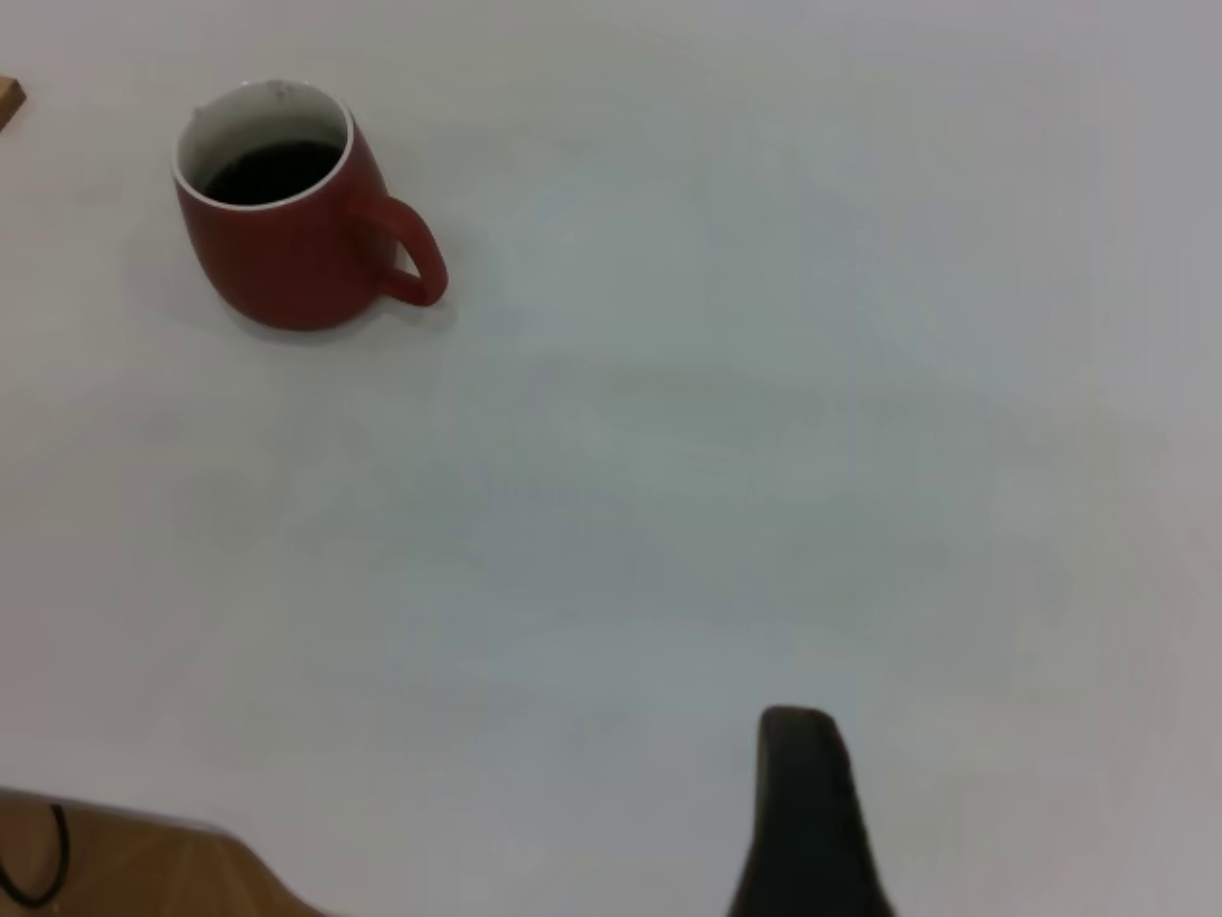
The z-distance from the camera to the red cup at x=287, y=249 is 52 centimeters.
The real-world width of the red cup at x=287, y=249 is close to 10 centimeters.
